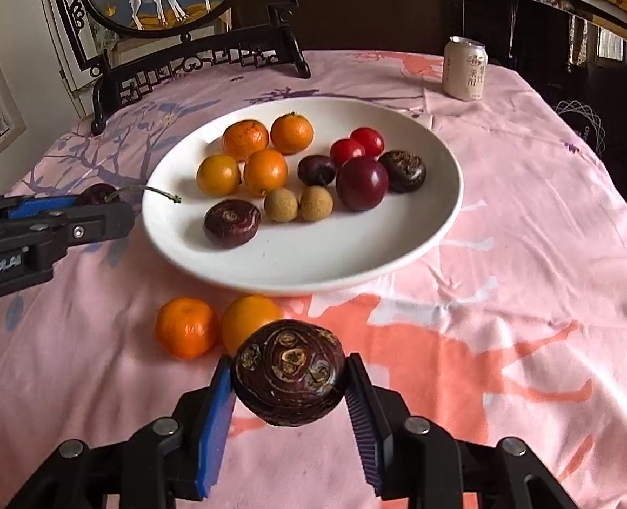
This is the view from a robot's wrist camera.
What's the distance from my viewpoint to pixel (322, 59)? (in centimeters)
57.7 cm.
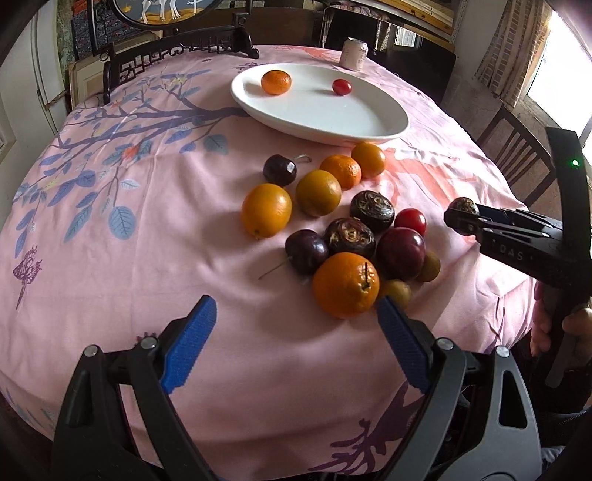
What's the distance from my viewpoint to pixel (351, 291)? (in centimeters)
12.2 cm.
